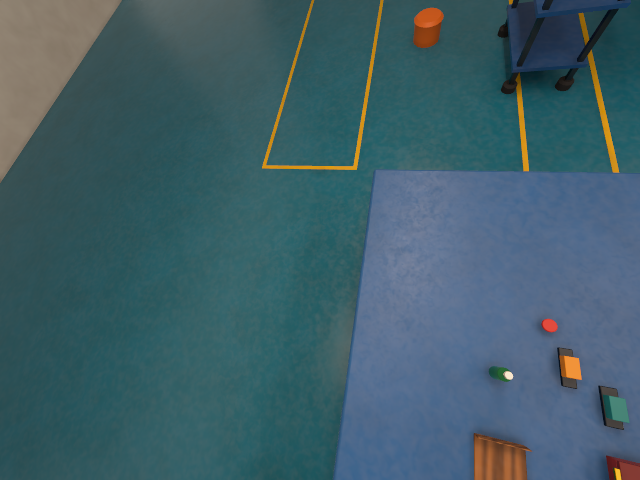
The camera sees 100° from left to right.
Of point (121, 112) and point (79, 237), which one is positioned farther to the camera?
point (121, 112)

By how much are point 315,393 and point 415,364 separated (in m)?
1.071

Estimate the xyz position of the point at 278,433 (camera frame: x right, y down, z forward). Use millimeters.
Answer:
(-303, 1413, 1979)

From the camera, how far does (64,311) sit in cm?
284.1

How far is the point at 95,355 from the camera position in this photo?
2563 mm

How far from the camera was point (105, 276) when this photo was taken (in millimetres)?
2890

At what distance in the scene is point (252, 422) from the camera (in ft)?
6.709

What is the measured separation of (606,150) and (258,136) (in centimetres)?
321.8

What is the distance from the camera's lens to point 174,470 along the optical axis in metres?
2.044

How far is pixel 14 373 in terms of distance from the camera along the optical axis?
2.695 metres

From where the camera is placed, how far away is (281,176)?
2.852 m

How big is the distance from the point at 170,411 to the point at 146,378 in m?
0.381

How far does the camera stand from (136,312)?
2636 mm

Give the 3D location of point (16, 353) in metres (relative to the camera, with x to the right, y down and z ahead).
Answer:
(-3.114, 1.165, 2.780)

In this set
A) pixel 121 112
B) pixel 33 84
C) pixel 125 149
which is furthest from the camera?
pixel 33 84

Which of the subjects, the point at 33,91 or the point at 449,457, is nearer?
the point at 449,457

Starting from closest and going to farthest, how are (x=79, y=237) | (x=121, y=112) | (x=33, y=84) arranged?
(x=79, y=237), (x=121, y=112), (x=33, y=84)

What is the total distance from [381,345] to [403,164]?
1.830 meters

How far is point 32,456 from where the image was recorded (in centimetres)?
233.6

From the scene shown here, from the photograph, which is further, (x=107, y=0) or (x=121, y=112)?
(x=107, y=0)

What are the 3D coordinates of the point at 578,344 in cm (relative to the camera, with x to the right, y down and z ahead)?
(109.0, 44.0, 114.2)

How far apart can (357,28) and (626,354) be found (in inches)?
158.38

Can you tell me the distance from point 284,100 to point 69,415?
3796 mm
